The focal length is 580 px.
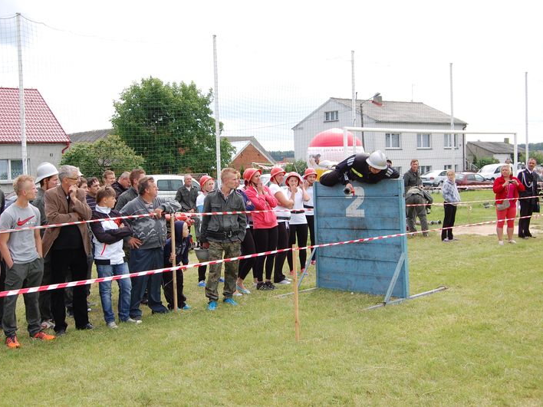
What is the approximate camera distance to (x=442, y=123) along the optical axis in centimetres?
3161

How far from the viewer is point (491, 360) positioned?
16.8 ft

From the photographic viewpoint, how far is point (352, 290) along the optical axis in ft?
26.3

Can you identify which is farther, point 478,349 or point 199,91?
point 199,91

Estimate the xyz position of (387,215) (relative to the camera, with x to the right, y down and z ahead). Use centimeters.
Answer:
(153, 16, 762)

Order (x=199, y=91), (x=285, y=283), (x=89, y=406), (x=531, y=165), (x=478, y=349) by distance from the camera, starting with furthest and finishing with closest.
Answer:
1. (x=199, y=91)
2. (x=531, y=165)
3. (x=285, y=283)
4. (x=478, y=349)
5. (x=89, y=406)

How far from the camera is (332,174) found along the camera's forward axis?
811cm

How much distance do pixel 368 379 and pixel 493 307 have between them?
9.28 feet

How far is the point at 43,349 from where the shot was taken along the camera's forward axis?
5.82 meters

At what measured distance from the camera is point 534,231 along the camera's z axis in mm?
14472

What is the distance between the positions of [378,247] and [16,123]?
883 centimetres

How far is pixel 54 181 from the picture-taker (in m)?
6.70

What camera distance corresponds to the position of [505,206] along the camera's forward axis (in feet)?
40.2

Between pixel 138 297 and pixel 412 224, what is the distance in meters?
8.99

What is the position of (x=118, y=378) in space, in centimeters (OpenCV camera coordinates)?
(-132, 151, 493)

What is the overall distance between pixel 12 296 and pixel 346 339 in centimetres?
348

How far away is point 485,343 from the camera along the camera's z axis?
558 cm

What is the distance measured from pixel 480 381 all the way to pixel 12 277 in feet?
15.1

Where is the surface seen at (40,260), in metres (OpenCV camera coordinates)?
(-2.51, 0.62, 6.19)

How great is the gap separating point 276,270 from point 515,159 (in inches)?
451

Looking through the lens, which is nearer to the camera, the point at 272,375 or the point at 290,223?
the point at 272,375

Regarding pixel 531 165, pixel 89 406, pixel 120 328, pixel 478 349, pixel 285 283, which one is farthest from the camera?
pixel 531 165

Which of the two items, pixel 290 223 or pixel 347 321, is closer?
pixel 347 321
